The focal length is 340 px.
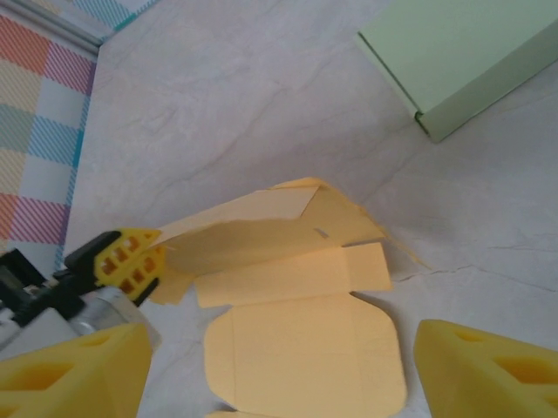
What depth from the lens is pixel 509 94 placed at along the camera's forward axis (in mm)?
241

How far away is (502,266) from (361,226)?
9.5cm

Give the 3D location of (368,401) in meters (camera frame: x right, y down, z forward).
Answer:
(0.071, 0.146, 0.258)

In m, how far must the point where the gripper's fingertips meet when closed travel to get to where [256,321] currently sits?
0.26

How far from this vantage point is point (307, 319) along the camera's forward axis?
11.99 inches

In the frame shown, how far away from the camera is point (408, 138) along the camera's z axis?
28.1 centimetres

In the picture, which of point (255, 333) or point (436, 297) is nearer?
point (436, 297)

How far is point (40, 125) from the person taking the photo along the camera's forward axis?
2.325 ft

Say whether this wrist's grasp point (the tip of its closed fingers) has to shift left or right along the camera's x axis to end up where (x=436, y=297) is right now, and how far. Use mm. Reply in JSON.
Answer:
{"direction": "right", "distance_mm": 115}

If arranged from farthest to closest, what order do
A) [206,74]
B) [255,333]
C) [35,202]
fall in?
[35,202], [206,74], [255,333]

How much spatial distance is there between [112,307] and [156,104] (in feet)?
1.50

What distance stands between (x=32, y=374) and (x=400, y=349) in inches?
9.60

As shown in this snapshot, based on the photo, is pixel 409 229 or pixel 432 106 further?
pixel 409 229

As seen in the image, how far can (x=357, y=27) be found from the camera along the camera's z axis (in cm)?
33.3

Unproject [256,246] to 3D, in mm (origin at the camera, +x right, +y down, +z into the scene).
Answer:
(-15, 31, 292)

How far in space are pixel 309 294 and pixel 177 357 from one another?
8.09 inches

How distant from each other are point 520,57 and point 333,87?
0.520 ft

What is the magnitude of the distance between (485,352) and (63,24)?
932 mm

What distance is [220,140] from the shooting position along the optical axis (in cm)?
43.0

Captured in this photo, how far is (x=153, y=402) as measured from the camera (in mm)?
416

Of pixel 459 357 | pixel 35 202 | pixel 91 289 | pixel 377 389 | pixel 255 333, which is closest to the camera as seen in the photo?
pixel 459 357

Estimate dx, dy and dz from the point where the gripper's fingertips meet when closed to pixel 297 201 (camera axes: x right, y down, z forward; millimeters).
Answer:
(11, -40, 97)

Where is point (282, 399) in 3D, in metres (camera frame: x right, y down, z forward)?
(0.007, 0.169, 0.305)

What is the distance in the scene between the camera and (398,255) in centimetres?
26.9

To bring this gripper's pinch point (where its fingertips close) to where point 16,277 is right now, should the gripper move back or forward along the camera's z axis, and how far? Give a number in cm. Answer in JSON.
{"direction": "forward", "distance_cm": 10.3}

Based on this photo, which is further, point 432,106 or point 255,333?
point 255,333

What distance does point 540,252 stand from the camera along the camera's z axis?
21.4cm
